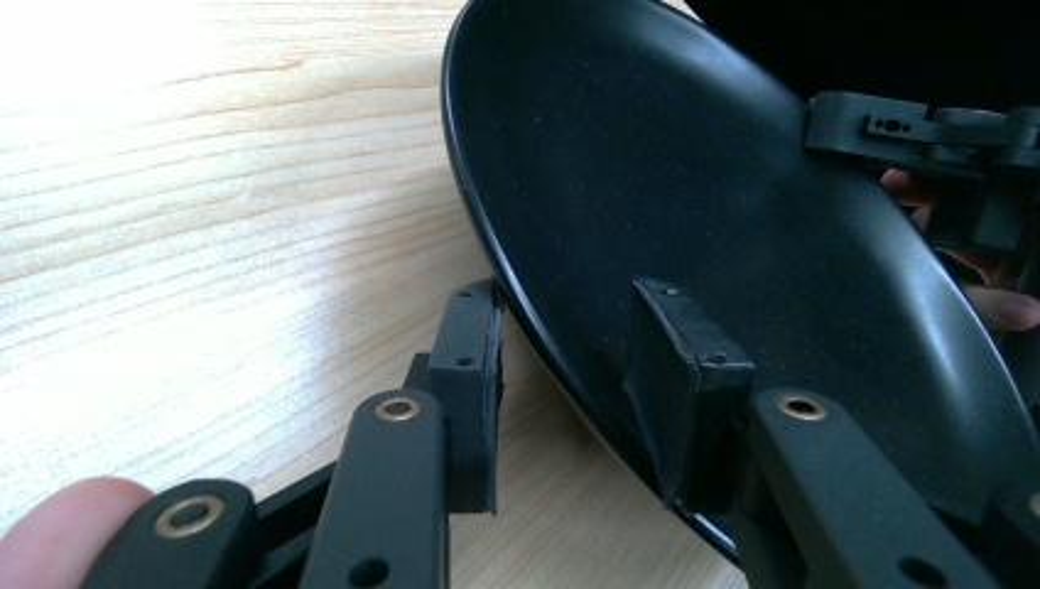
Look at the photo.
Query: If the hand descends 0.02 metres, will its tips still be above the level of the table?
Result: yes
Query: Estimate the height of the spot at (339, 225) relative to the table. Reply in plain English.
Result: It's 0.000 metres up.
